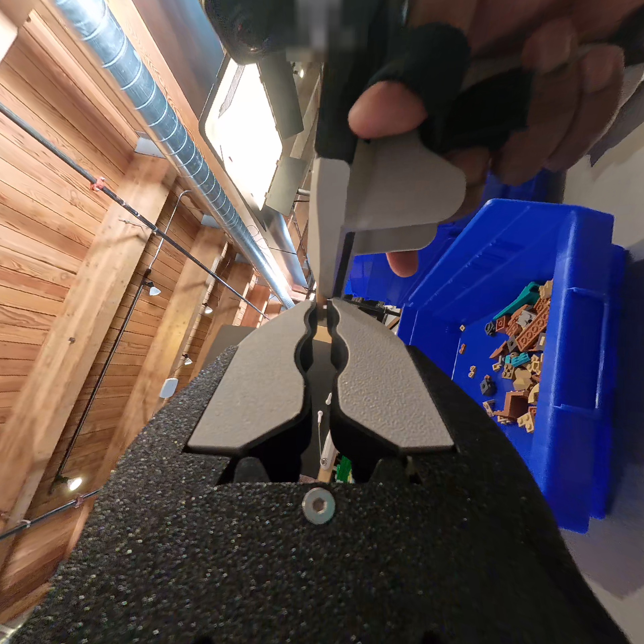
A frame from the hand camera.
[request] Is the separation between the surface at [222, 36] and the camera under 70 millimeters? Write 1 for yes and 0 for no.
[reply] 0
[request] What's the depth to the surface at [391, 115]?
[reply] 91 millimeters or so.
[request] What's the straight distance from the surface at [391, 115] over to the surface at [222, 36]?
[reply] Around 123 millimeters, point to point.
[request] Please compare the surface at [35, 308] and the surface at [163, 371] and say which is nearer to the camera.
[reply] Looks like the surface at [35, 308].
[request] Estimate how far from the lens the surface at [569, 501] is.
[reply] Roughly 148 millimeters.
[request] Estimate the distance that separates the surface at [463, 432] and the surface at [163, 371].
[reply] About 3969 millimeters.
